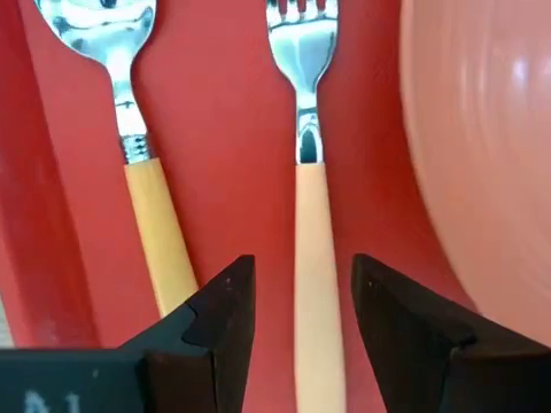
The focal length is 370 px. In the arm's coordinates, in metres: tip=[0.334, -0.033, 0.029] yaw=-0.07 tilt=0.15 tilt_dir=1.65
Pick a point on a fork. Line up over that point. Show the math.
Fork: pixel (302, 30)
Going straight down, the gripper lands at: (294, 241)
Gap right in the image ≈ 0.003 m
Gap up in the image ≈ 0.077 m
Image right, in the arm's axes = (cos(yaw), sin(yaw)) = (cos(-0.07), sin(-0.07)) = (0.998, -0.070)
Image up, in the arm's axes = (-sin(yaw), cos(yaw)) = (0.070, 0.998)
Move = gap right * image right + gap up * image up = 0.003 * (0.998, -0.070) + 0.077 * (0.070, 0.998) = (0.008, 0.077) m
Goal = tip + move = (0.334, -0.033) + (0.008, 0.077) = (0.342, 0.044) m
Distance to move = sqrt(0.008^2 + 0.077^2) = 0.077 m
Already lined up (within 0.02 m)? 0.077 >= 0.02, so no
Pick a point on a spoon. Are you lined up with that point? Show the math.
Spoon: pixel (103, 28)
Going straight down, the gripper lands at: (294, 241)
Gap right in the image ≈ -0.072 m
Gap up in the image ≈ 0.079 m
Image right, in the arm's axes = (cos(yaw), sin(yaw)) = (cos(-0.07), sin(-0.07)) = (0.998, -0.070)
Image up, in the arm's axes = (-sin(yaw), cos(yaw)) = (0.070, 0.998)
Move = gap right * image right + gap up * image up = -0.072 * (0.998, -0.070) + 0.079 * (0.070, 0.998) = (-0.066, 0.084) m
Goal = tip + move = (0.334, -0.033) + (-0.066, 0.084) = (0.268, 0.051) m
Distance to move = sqrt((-0.066)^2 + 0.084^2) = 0.107 m
Lined up (within 0.02 m)? 0.107 >= 0.02, so no
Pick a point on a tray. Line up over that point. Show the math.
Tray: pixel (26, 92)
Going straight down, the gripper lands at: (294, 241)
Gap right in the image ≈ -0.104 m
Gap up in the image ≈ 0.057 m
Image right, in the arm's axes = (cos(yaw), sin(yaw)) = (cos(-0.07), sin(-0.07)) = (0.998, -0.070)
Image up, in the arm's axes = (-sin(yaw), cos(yaw)) = (0.070, 0.998)
Move = gap right * image right + gap up * image up = -0.104 * (0.998, -0.070) + 0.057 * (0.070, 0.998) = (-0.100, 0.064) m
Goal = tip + move = (0.334, -0.033) + (-0.100, 0.064) = (0.234, 0.031) m
Distance to move = sqrt((-0.100)^2 + 0.064^2) = 0.119 m
Already lined up (within 0.02 m)? 0.119 >= 0.02, so no
